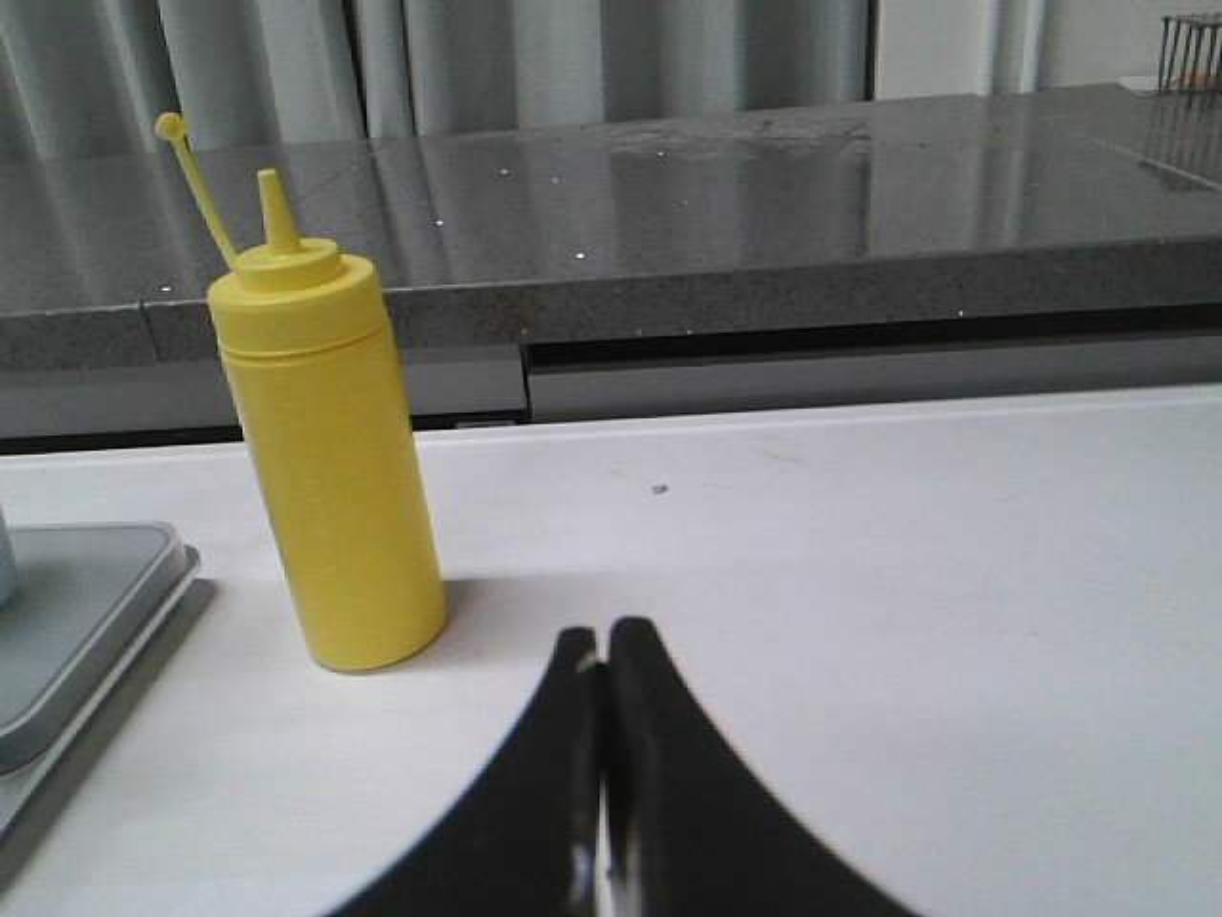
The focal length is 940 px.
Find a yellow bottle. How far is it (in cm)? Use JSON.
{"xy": [298, 310], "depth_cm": 32.7}
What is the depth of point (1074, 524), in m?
0.455
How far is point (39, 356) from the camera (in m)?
0.585
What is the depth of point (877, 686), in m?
0.367
